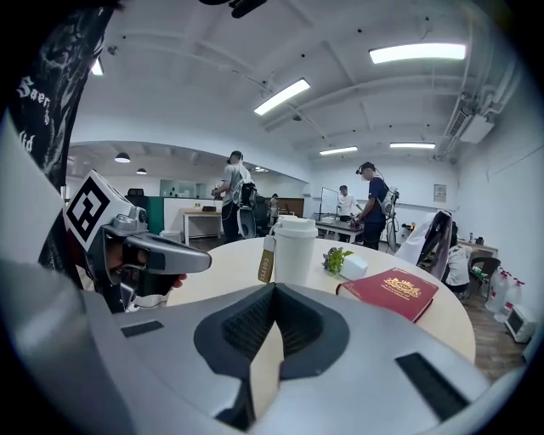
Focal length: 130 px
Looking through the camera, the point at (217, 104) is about 100.2 in away.
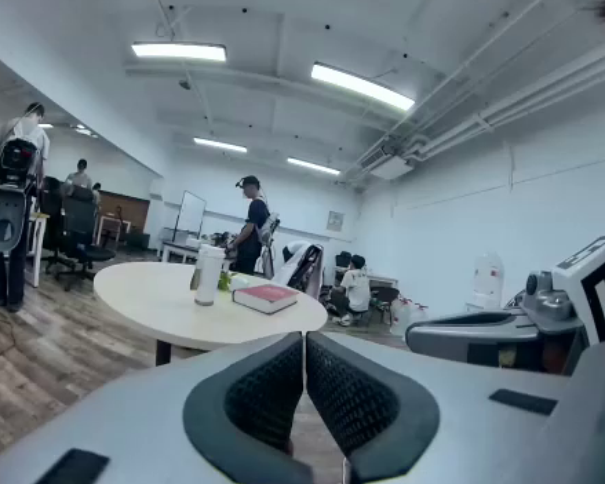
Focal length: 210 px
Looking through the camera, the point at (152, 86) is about 116.9 in away.
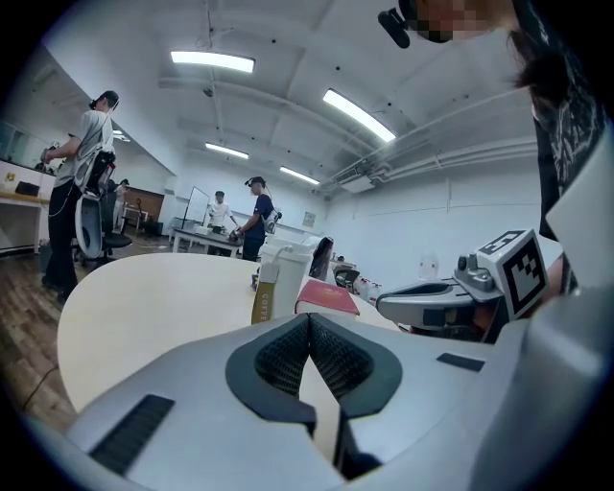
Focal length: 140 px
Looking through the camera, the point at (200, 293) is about 13.2 in away.
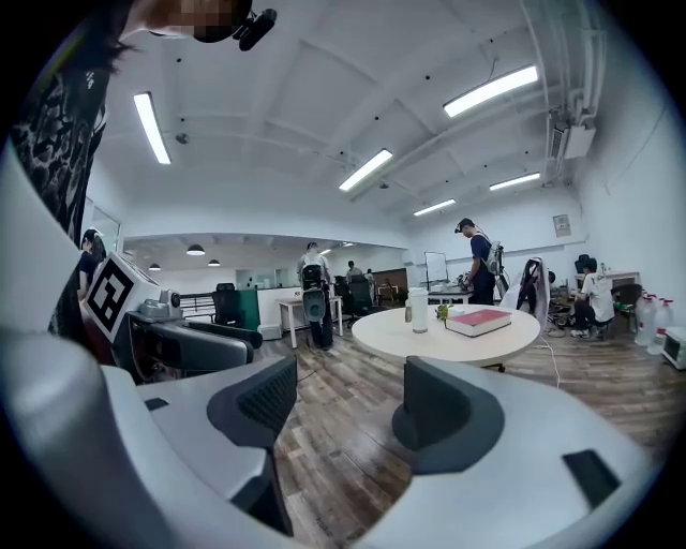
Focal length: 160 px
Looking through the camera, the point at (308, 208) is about 149.3 in away.
